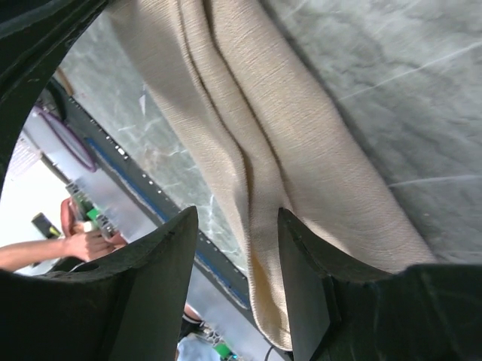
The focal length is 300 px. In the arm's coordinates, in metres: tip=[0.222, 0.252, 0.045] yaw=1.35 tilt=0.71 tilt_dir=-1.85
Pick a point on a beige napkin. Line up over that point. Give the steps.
Beige napkin: at (269, 143)
Spot straight below the gripper: (240, 211)
Offset right in the picture ≈ 0.002 m
Offset up in the picture ≈ 0.035 m
Picture right, in the arm's axes = (cos(yaw), sin(yaw)) = (cos(1.35), sin(1.35)) = (0.219, 0.976)
Picture up, in the arm's axes = (-sin(yaw), cos(yaw)) = (-0.976, 0.219)
Move = offset right × picture right + offset up × picture up = 0.002 × (0.219, 0.976) + 0.035 × (-0.976, 0.219) = (-0.034, 0.010) m
New position = tip + move = (0.222, 0.252) + (-0.034, 0.010) = (0.188, 0.262) m
Length of the move = √((-0.034)² + 0.010²) = 0.035 m
Lined up already (within 0.02 m)? 0.035 ≥ 0.02, so no
